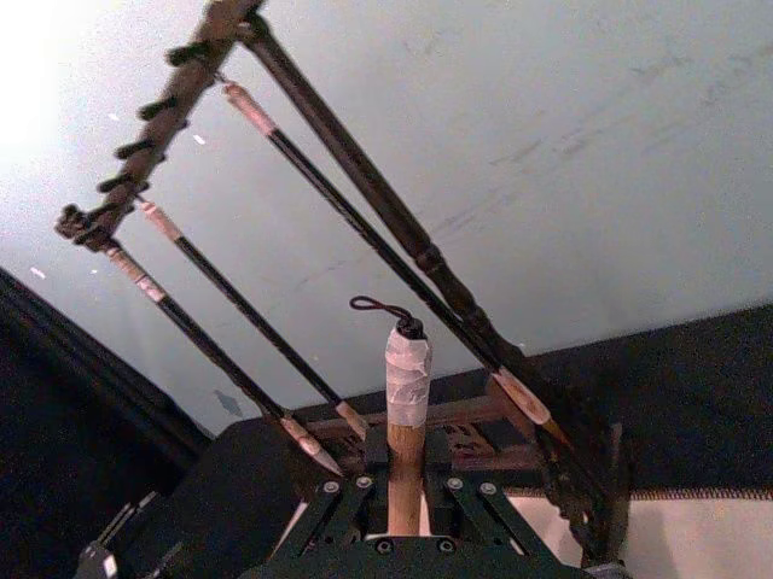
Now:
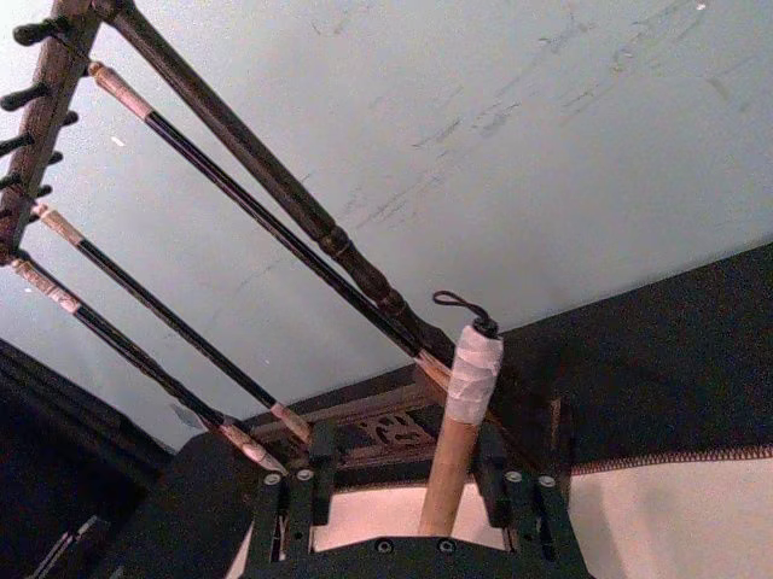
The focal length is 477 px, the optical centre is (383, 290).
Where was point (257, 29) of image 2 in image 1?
[349, 44]
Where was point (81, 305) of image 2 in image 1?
[164, 295]
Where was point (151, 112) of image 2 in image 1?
[275, 129]
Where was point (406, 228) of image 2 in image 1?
[472, 241]
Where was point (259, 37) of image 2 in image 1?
[349, 52]
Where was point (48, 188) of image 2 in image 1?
[148, 184]
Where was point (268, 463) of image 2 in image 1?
[322, 458]
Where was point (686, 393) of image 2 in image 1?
[757, 431]
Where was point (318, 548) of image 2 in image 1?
hidden
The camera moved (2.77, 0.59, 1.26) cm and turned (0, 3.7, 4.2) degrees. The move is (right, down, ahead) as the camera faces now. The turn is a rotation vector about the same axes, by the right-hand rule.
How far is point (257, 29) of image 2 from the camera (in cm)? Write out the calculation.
In image 1: (349, 44)
Lens distortion: small
With the camera's turn undone = (349, 44) rotated by (0, -3.7, -4.2) degrees = (300, 46)
Parallax in x = 300 - 257 = 43 px
Pixels from centre = 300 - 383 = -83 px
Depth = (focal length · move right - pixels from centre · move ahead) / parallax = (477 · 2.77 - (-83) · 1.26) / 43 = (1321.29 - (-104.58)) / 43 = 1425.87 / 43 = 33.2 cm
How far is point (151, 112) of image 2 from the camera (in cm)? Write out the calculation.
In image 1: (275, 129)
Lens distortion: small
With the camera's turn undone = (275, 129) rotated by (0, -3.7, -4.2) degrees = (230, 136)
Parallax in x = 230 - 151 = 79 px
Pixels from centre = 230 - 383 = -153 px
Depth = (focal length · move right - pixels from centre · move ahead) / parallax = (477 · 2.77 - (-153) · 1.26) / 79 = (1321.29 - (-192.78)) / 79 = 1514.07 / 79 = 19.2 cm
